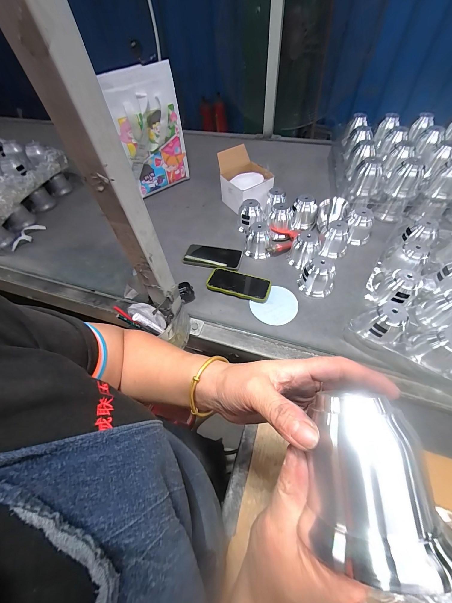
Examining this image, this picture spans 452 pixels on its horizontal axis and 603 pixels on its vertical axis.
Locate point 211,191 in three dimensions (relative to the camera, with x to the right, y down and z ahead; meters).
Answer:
(-0.053, -0.408, 0.886)

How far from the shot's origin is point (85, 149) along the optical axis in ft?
0.816

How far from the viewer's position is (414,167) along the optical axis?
651 mm

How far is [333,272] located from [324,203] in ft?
0.913

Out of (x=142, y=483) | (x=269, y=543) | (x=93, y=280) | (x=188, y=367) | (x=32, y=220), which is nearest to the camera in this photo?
(x=269, y=543)

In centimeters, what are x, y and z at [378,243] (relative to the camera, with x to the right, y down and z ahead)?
(44.7, -17.1, 70.1)

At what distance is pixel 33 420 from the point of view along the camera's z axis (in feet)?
0.497

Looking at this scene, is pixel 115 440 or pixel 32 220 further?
pixel 32 220

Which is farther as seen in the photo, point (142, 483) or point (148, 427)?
point (148, 427)

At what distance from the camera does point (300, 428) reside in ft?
0.490

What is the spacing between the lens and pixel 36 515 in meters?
0.117

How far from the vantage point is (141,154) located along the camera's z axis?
2.632 ft

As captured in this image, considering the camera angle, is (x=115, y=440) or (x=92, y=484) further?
(x=115, y=440)

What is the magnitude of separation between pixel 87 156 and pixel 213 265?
1.482 feet

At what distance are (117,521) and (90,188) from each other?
0.321 metres

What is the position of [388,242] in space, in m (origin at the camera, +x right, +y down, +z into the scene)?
(0.468, -0.169, 0.687)

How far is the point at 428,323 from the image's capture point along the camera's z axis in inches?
21.56

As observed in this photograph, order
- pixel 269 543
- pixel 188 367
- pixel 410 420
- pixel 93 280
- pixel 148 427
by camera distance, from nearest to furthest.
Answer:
1. pixel 269 543
2. pixel 148 427
3. pixel 188 367
4. pixel 410 420
5. pixel 93 280

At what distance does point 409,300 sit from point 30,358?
662mm

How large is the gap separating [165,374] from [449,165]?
0.899 metres

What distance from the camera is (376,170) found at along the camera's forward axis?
0.670 metres

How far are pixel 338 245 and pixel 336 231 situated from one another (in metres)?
0.042

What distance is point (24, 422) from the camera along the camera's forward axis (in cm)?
14.8
